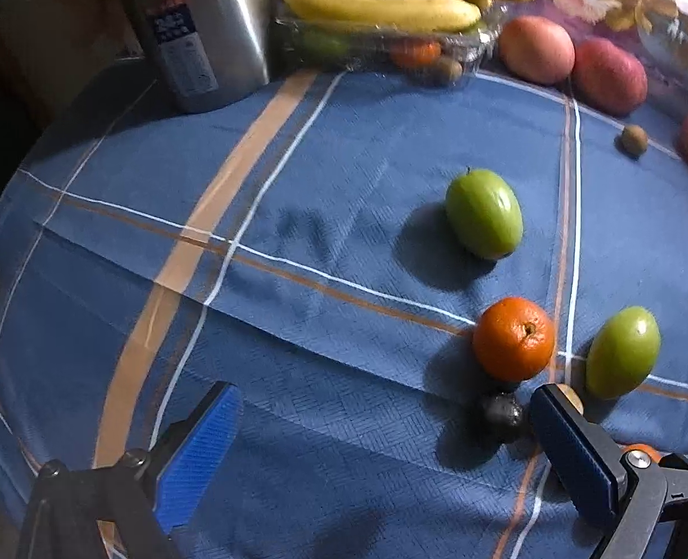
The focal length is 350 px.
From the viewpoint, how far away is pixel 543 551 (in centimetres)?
11.1

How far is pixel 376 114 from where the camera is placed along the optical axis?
0.232 meters

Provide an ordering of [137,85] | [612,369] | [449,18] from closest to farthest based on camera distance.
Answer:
[612,369]
[449,18]
[137,85]

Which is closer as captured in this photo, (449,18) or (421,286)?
(421,286)

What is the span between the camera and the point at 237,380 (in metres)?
0.166

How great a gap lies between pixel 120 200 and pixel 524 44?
35.3 centimetres

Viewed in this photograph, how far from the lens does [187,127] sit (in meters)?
0.254

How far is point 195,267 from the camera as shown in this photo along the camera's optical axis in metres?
0.195

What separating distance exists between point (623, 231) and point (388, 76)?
218 millimetres

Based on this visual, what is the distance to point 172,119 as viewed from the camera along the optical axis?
0.263 metres

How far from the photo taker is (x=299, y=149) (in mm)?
225

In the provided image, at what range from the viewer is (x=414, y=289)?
0.176 m

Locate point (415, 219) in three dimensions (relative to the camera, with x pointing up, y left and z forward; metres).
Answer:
(0.034, -0.040, 0.192)

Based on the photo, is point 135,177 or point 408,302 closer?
point 408,302

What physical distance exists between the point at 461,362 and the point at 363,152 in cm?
14.5

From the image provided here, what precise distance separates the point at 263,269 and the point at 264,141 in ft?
0.343

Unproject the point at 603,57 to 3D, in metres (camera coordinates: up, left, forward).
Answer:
(0.196, -0.216, 0.187)

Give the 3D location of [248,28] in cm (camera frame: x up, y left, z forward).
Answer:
(19.7, 8.2, 21.4)

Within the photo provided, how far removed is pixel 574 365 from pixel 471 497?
87 mm

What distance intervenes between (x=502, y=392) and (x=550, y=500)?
68mm

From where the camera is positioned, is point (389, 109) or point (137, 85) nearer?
point (389, 109)

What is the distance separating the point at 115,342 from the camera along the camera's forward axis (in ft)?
0.596

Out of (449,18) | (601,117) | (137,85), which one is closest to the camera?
(449,18)
